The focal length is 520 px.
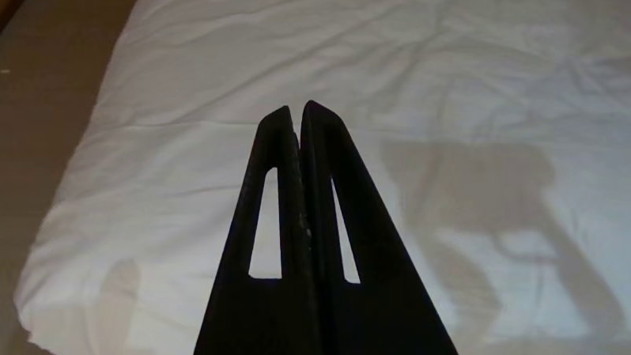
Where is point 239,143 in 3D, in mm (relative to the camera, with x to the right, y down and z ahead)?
(-69, -31, 467)

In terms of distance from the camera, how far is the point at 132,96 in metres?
0.51

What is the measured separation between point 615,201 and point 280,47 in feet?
1.15

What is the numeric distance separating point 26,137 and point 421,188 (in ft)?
3.83

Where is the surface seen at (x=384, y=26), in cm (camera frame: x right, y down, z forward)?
(8.2, -18.0, 61.6)

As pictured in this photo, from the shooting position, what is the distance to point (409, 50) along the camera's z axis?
584 mm

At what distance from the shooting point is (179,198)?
0.43 m

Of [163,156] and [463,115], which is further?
[463,115]

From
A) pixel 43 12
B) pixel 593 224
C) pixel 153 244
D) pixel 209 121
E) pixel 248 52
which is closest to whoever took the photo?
pixel 153 244

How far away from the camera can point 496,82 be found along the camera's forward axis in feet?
1.82

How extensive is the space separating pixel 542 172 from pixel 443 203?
0.323 feet

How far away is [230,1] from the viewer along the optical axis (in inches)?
25.17

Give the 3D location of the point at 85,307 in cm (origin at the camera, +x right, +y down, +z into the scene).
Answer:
(-19.4, 11.0, 42.1)

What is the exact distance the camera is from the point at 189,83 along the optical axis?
0.52 metres

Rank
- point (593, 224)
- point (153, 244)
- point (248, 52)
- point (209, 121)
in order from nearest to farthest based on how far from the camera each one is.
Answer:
point (153, 244) → point (593, 224) → point (209, 121) → point (248, 52)

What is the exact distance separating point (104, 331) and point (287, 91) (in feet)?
0.93

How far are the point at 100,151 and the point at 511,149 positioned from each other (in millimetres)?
377

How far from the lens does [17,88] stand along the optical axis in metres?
1.36

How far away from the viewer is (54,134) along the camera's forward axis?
1269 millimetres

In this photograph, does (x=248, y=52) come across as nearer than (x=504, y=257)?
No

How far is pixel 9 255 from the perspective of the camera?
1.05 m

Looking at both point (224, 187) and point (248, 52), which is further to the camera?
point (248, 52)

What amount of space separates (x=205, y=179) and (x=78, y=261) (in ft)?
0.41
